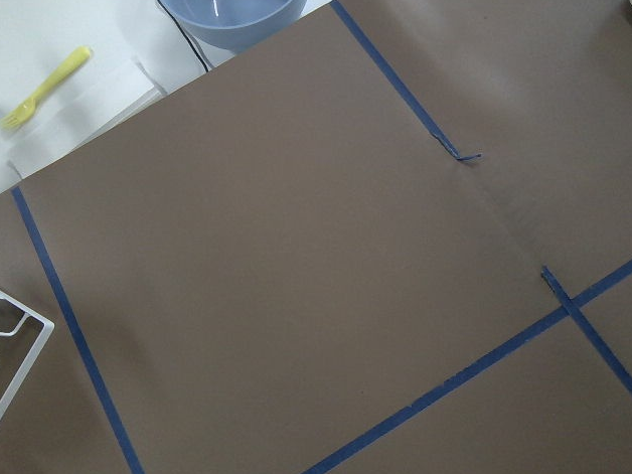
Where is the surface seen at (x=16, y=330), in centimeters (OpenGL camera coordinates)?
(-29.1, -9.1, -45.2)

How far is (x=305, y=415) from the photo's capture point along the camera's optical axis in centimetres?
40.8

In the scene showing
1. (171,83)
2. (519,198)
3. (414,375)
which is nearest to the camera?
(414,375)

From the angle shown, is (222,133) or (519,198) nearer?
(519,198)

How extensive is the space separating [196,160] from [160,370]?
0.209 meters

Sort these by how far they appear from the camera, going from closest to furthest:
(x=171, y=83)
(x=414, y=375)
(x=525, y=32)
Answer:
(x=414, y=375)
(x=525, y=32)
(x=171, y=83)

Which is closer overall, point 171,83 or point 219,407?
point 219,407

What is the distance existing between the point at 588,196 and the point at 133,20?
58.4cm

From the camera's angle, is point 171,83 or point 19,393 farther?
point 171,83

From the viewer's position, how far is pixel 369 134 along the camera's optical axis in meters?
0.465

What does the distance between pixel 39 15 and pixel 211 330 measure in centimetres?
52.0

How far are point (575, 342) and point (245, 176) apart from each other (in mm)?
337

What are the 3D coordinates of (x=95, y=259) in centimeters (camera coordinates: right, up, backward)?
(-22.0, -2.2, -46.4)

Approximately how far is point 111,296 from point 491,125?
0.405 meters

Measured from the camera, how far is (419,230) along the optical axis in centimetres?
43.7

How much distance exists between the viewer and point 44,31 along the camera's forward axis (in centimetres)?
62.8

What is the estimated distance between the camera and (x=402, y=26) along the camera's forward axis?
489 millimetres

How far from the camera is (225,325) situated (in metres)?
0.435

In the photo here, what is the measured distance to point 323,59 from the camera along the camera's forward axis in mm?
490

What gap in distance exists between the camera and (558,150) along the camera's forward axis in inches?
17.37

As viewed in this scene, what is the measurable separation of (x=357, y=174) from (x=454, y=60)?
15.5 cm

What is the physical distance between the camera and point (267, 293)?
438 mm

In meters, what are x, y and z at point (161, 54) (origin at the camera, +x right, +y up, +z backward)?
(-0.199, 0.235, -0.602)
